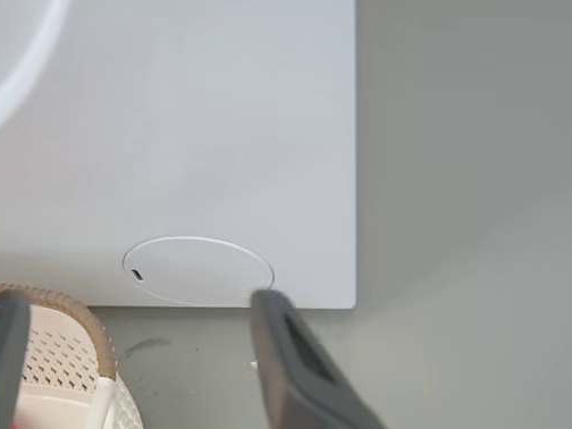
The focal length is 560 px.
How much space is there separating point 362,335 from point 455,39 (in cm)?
36.5

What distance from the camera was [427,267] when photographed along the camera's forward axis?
0.520m

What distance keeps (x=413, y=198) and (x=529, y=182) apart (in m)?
0.095

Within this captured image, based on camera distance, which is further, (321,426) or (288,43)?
(288,43)

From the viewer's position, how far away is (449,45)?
26.71 inches

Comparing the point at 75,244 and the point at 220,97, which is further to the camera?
the point at 75,244

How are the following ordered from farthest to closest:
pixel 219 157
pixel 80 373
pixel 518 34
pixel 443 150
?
pixel 518 34, pixel 443 150, pixel 80 373, pixel 219 157

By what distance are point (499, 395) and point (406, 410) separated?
6.6 cm

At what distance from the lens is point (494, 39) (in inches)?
26.61

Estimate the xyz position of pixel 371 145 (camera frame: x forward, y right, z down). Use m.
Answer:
(0.609, 0.080, -0.067)

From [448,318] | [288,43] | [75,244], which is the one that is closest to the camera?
[288,43]

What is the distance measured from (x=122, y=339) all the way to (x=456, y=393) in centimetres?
27.9

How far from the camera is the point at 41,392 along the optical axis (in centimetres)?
45.4

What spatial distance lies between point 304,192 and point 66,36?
6.37 inches

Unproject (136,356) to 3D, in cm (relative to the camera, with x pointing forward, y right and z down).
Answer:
(48.7, -13.3, 12.9)

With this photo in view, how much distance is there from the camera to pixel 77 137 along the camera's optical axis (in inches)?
11.83

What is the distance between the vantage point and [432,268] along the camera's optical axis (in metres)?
0.519

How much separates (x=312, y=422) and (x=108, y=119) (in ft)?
0.807

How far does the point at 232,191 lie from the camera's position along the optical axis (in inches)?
13.52

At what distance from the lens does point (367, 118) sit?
24.85 inches

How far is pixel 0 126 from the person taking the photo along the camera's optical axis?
0.290m

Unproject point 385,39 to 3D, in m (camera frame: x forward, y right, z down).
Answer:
(0.702, 0.104, -0.196)

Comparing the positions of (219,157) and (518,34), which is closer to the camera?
(219,157)
